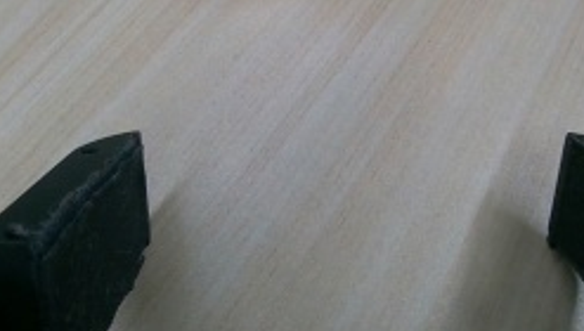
the depth at pixel (135,8)? I need it in mm.
130 mm.

I want to know how far pixel (485,263) is from the camera. I need it in mm.
103 mm.

Depth to pixel (379,117), please. I need it in mm.
116 mm.

